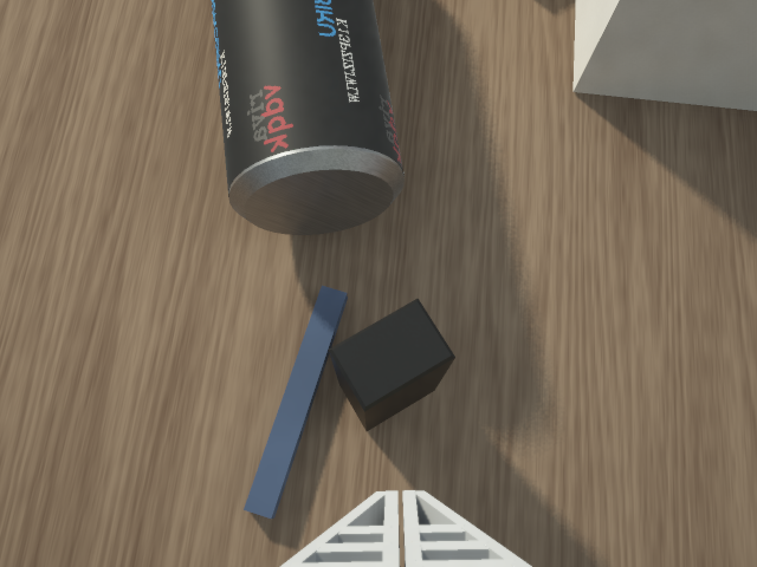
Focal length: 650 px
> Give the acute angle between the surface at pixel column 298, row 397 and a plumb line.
90 degrees
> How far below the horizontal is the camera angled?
72 degrees
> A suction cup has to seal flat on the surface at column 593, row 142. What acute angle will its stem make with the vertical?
0 degrees
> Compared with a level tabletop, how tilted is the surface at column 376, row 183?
89 degrees
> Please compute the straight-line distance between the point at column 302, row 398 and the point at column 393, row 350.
0.06 m
